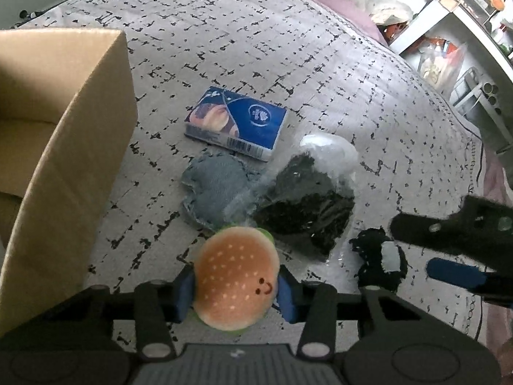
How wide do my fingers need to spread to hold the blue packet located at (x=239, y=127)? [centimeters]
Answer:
about 7.0 cm
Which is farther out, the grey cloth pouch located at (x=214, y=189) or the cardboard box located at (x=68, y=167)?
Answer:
the grey cloth pouch
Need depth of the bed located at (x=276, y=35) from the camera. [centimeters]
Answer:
about 33.0 cm
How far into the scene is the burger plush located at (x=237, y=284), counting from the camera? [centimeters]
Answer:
about 12.2 cm
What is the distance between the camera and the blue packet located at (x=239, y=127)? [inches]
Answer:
about 7.8 in
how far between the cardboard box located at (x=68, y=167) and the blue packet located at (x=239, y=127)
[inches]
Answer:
about 5.2 in
